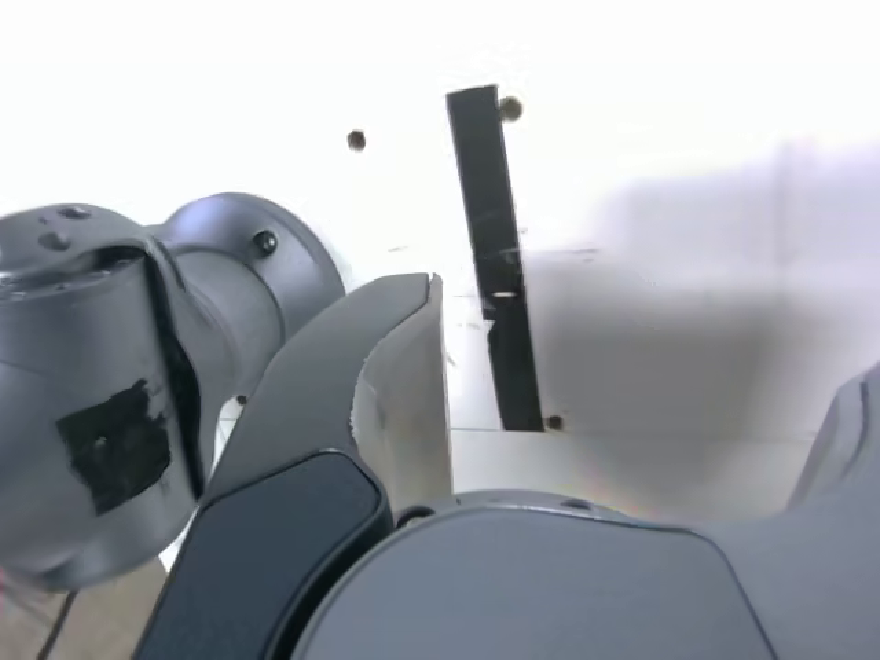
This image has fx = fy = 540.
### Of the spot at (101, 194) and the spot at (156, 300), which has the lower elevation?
The spot at (101, 194).

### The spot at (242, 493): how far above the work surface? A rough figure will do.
168 mm.

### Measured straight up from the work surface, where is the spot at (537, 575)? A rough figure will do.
172 mm.

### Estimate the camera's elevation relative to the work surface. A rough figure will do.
212 mm.

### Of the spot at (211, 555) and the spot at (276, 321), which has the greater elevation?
The spot at (211, 555).

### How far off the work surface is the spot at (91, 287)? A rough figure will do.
107 mm.

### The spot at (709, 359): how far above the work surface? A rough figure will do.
0 mm.

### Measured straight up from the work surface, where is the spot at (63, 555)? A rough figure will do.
135 mm.

